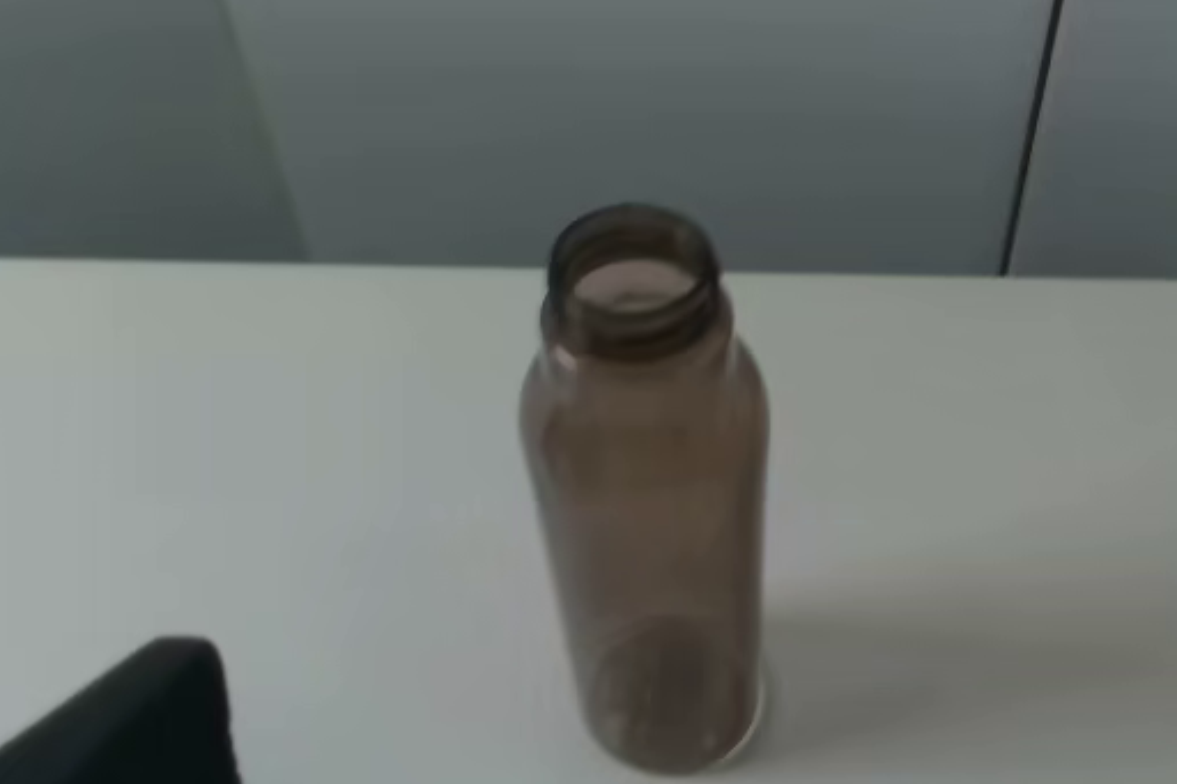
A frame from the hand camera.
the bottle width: 5.9 cm.
